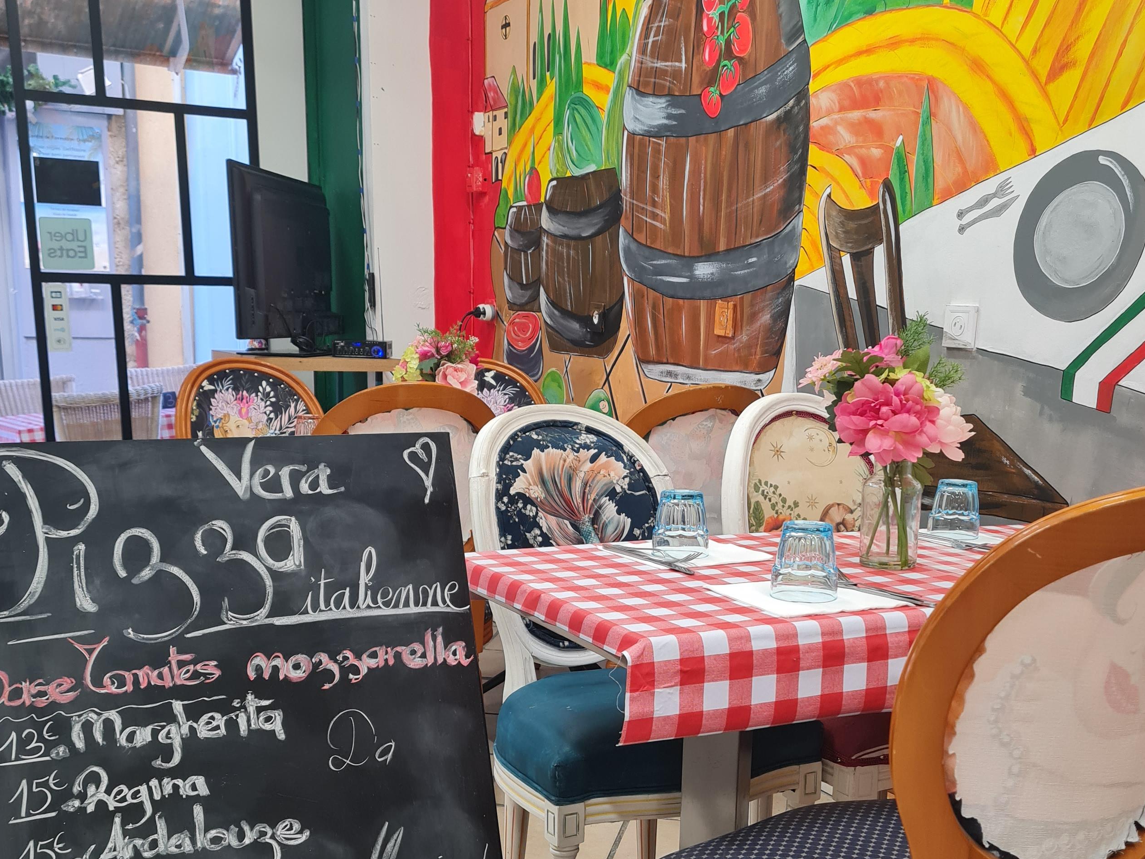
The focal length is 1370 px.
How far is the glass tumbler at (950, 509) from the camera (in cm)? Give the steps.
Edge pixels: (950, 478), (950, 543)
True size ≈ 11.0 cm
Size in pixels = 543 - 478 = 65 px
Depth = focal length · true size / size in pixels = 1370 · 11.0 / 65 = 231.8 cm
